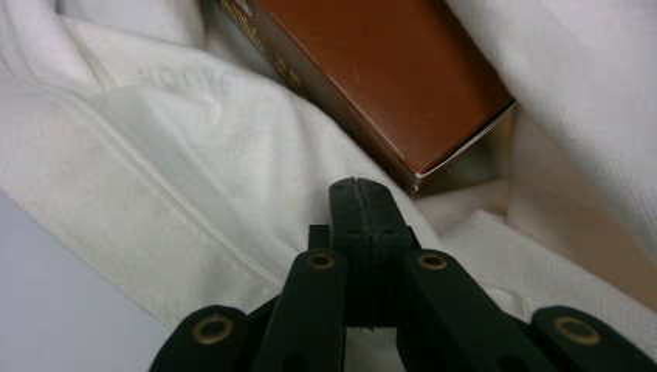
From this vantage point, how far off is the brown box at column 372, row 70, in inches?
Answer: 4 inches
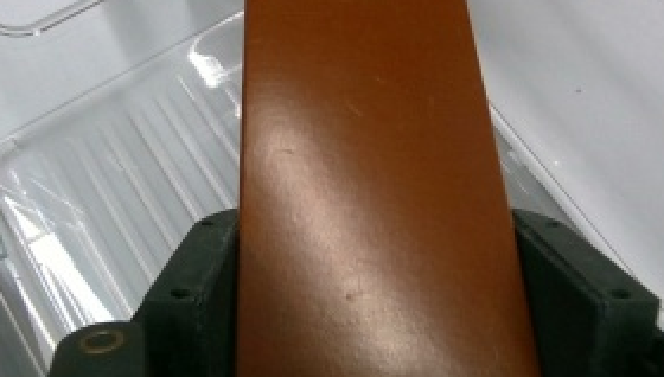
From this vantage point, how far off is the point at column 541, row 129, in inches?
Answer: 7 inches
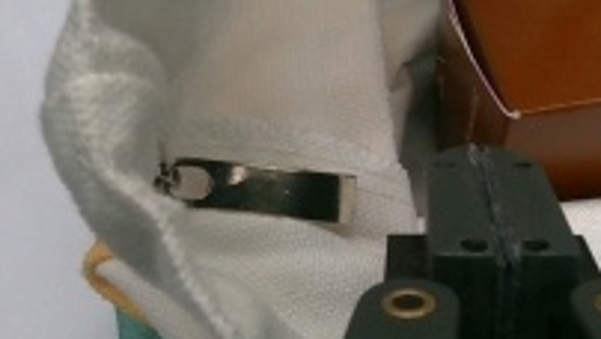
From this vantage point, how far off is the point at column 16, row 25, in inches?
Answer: 9 inches
